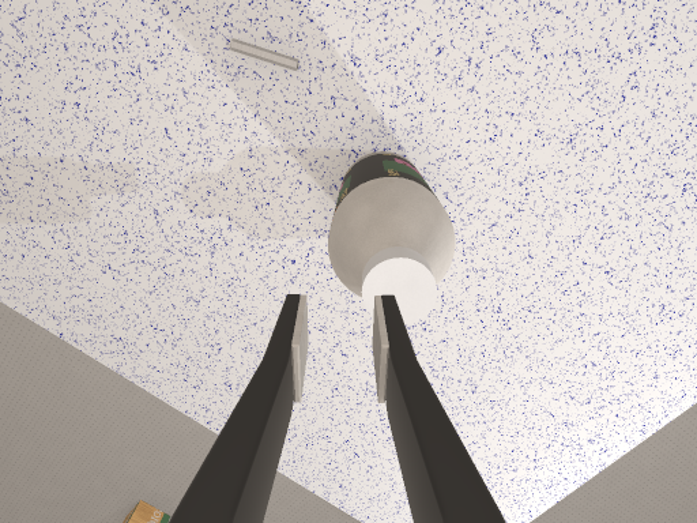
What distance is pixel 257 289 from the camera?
0.378 m

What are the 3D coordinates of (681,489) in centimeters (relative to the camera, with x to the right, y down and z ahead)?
(125.5, 86.0, 163.5)

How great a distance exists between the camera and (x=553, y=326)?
38.1 centimetres

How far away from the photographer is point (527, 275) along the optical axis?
365mm

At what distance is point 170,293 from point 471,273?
0.262 m

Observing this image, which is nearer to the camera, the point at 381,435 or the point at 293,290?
the point at 293,290

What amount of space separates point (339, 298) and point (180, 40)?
0.760ft

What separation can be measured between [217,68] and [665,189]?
35.1cm

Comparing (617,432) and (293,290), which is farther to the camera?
(617,432)

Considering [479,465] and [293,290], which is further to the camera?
[479,465]

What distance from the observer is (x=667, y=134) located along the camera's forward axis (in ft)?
1.052

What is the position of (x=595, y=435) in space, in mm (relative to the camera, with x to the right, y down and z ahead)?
(241, 169, 422)

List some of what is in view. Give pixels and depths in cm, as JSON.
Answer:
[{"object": "bottle", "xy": [385, 226], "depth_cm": 19.5}]

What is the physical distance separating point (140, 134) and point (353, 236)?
0.738ft

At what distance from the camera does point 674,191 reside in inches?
13.21

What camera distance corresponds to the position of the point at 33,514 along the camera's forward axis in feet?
5.912

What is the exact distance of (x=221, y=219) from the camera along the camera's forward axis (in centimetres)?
35.6

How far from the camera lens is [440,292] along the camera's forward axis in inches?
14.69
